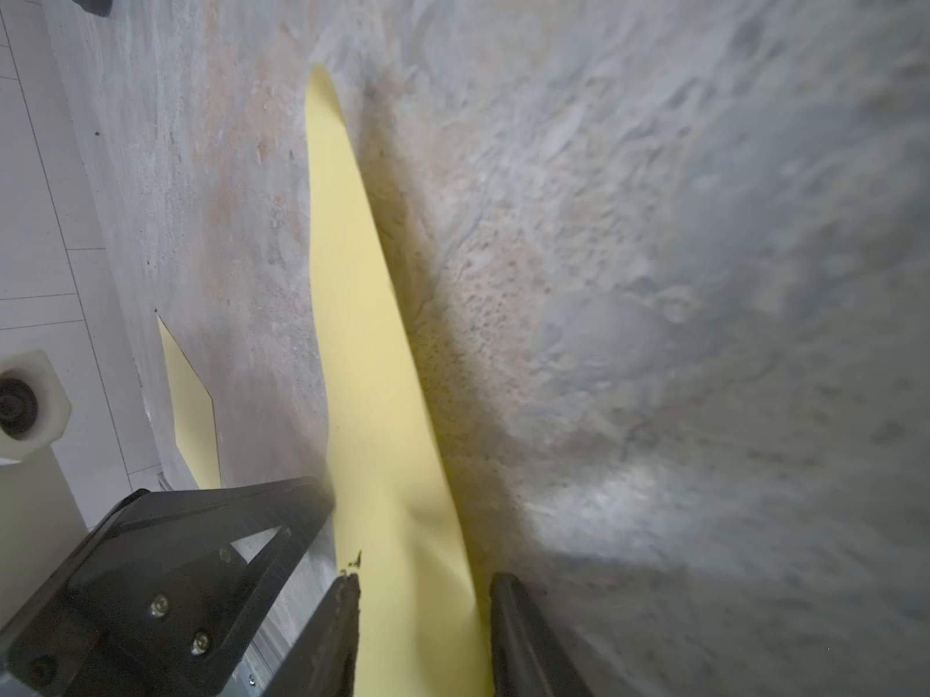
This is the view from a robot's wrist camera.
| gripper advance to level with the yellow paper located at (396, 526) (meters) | 0.027 |
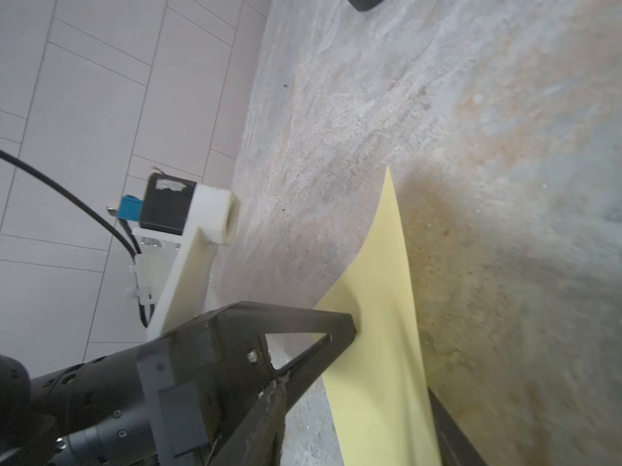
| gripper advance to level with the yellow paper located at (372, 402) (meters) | 0.041 |
